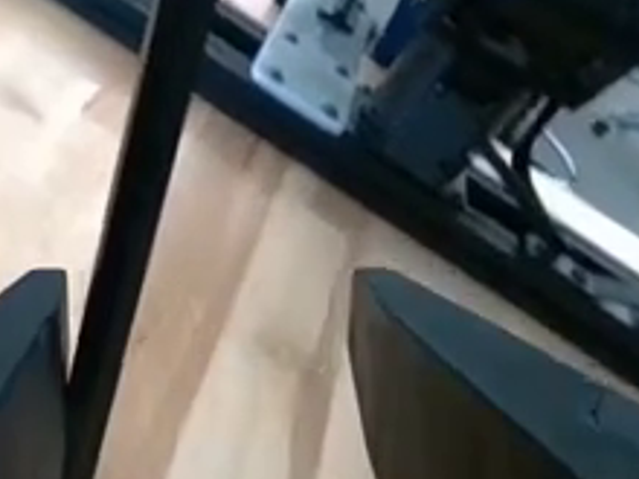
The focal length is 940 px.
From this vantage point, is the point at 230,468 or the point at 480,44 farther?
the point at 480,44

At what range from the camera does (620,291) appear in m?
0.47

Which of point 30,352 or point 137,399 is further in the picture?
point 137,399

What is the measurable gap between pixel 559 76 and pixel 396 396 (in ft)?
1.13

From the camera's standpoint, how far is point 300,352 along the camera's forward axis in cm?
34.0

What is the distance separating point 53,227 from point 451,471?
0.24 meters

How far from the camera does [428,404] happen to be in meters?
0.09

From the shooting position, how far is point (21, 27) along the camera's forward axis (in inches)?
15.24

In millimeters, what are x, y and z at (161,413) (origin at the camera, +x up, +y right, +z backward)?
(-51, -47, -277)

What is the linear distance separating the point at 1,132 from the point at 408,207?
0.20 m

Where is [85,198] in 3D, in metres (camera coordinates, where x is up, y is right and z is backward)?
(0.014, -0.083, -0.327)

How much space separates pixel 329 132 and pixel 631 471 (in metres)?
0.37

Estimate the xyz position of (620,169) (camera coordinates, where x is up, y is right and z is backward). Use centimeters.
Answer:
(26.7, 107.9, -371.6)

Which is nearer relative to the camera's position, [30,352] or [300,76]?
[30,352]

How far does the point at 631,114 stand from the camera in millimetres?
3968

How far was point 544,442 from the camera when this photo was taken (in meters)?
0.07

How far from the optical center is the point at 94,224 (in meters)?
0.32

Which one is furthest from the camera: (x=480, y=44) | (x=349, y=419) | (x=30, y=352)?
(x=480, y=44)

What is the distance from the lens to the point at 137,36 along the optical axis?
0.42 meters

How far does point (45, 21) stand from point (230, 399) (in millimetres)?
202

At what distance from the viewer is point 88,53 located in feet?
1.32

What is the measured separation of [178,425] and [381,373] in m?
0.19

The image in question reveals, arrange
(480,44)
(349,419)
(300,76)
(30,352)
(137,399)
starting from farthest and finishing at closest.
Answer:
(300,76)
(480,44)
(349,419)
(137,399)
(30,352)
